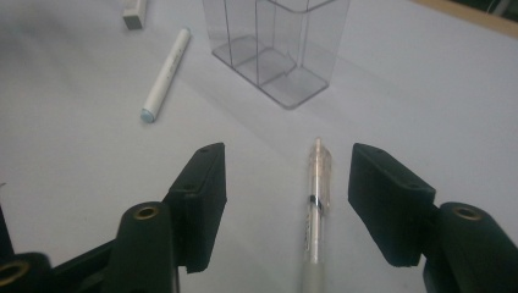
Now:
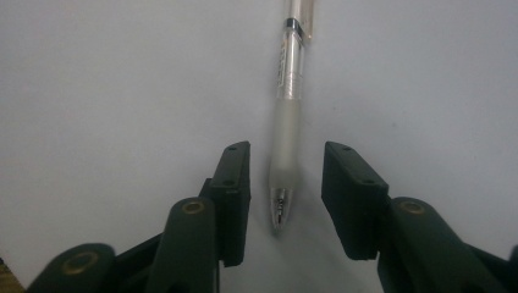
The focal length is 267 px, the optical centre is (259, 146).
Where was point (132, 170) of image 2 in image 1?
out of view
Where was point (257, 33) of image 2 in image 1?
[287, 203]
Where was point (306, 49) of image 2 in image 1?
[325, 217]
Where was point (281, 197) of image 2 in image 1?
out of view
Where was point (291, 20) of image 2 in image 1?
[313, 196]
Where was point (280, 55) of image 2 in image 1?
[305, 223]
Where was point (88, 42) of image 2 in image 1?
hidden
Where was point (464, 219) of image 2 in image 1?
out of view
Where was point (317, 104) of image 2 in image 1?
[337, 265]
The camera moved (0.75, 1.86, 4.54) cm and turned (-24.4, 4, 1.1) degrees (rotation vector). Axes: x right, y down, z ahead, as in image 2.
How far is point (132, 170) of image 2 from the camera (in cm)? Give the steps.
Same point in image 1: out of view, so can't triangulate
Estimated depth: about 11.6 cm
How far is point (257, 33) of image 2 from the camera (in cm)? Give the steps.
Same point in image 1: (287, 203)
Lens distortion: small
Without the rotation = (287, 203) rotated by (24.4, -4, -1.1) degrees = (268, 87)
Shift in y = 87 - 33 = 54 px
Pixels from centre = 87 - 146 = -59 px
Depth = (focal length * move down - pixels from centre * move ahead) / shift = (267 * 1.86 - (-59) * 4.54) / 54 = (496.62 - (-267.86)) / 54 = 764.48 / 54 = 14.2 cm
